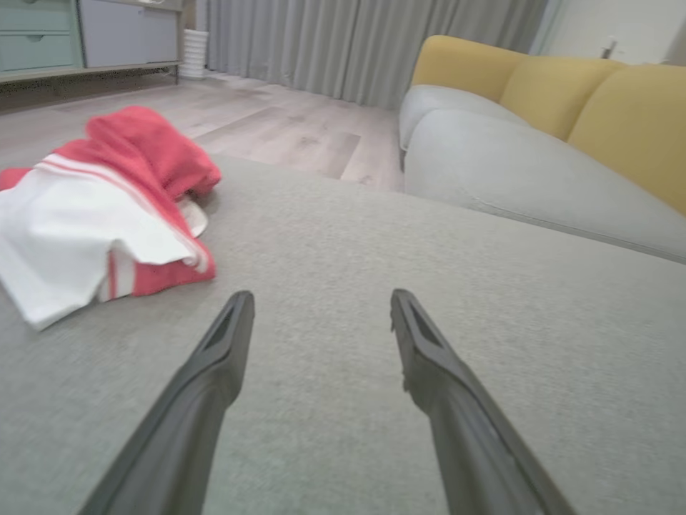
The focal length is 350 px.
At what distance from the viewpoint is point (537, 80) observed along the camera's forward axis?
6.407 feet

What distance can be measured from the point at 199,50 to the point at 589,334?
133.13 inches

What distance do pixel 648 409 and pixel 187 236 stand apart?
0.960ft

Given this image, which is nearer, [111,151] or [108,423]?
[108,423]

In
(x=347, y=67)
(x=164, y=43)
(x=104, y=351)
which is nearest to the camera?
(x=104, y=351)

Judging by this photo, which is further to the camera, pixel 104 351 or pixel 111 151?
pixel 111 151

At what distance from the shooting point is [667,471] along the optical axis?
0.554ft

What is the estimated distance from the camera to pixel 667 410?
199 mm

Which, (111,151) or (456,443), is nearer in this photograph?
(456,443)

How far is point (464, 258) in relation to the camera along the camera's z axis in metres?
0.303

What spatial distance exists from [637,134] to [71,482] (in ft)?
4.793

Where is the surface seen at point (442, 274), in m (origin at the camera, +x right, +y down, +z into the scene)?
(0.076, 0.013, 0.273)

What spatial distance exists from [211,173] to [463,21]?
363.8cm

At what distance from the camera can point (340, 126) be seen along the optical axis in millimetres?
2430

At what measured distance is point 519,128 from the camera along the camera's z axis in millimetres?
1229

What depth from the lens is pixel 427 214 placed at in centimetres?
38.0

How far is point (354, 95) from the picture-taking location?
351.9 cm

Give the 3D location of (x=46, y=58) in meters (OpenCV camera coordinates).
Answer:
(-1.379, -0.935, 1.525)

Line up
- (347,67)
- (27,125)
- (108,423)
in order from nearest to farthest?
(108,423), (27,125), (347,67)

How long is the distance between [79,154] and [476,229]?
0.349 metres

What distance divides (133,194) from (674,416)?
348 mm

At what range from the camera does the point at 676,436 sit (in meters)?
0.186

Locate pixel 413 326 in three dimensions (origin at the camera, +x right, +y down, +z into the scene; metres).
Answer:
(0.017, 0.017, 0.088)
